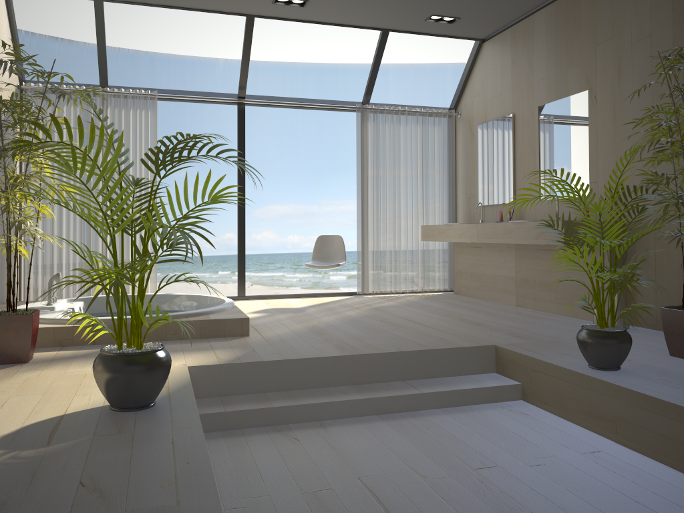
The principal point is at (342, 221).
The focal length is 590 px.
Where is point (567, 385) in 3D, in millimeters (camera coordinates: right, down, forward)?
(1143, 835, 2997)

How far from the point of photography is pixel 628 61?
438cm

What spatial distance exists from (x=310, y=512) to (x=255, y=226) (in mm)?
14632

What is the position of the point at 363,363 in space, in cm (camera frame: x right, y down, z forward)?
(12, 81, 337)

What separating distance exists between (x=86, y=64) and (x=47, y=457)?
14932 mm

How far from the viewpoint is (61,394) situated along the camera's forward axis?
2.56 m

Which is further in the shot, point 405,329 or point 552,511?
point 405,329

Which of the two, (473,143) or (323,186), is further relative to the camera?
(323,186)

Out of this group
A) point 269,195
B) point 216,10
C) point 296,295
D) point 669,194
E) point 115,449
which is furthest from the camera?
point 269,195

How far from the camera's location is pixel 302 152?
1670 cm

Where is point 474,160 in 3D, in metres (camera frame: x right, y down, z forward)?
(1.46, -0.66, 6.50)

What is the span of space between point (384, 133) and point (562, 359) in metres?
3.80

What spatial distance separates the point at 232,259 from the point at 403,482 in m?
14.4

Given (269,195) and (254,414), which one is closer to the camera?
(254,414)

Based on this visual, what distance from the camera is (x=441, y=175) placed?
6.75m

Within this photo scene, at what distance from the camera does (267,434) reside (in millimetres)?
2815

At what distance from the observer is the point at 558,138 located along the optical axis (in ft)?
16.9

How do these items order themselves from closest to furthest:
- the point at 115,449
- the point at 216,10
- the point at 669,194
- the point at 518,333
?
the point at 115,449
the point at 669,194
the point at 518,333
the point at 216,10

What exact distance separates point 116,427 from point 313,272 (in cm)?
1455

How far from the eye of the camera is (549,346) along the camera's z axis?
3584mm

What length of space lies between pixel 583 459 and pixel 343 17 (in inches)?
175

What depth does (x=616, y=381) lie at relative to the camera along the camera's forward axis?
2729 mm

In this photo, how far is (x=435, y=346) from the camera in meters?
3.60
